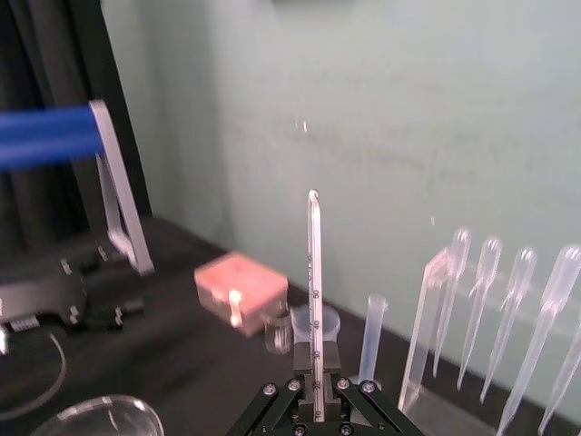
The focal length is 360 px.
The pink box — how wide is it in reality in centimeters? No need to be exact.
Close to 10 centimeters.

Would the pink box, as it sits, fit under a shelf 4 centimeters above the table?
No.

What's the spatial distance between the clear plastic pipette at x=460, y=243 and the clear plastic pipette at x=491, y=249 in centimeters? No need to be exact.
Somewhere around 2 centimeters.

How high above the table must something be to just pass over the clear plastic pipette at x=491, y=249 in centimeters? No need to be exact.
Its top is 22 centimeters up.

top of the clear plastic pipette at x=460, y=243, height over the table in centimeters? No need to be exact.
Its top is 22 centimeters up.

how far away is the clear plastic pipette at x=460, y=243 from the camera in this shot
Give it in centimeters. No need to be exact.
29 centimeters, roughly.

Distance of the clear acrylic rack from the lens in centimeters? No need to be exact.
That's 38 centimeters.

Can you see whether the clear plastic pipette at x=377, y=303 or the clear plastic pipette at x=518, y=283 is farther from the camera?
The clear plastic pipette at x=377, y=303 lies farther out.

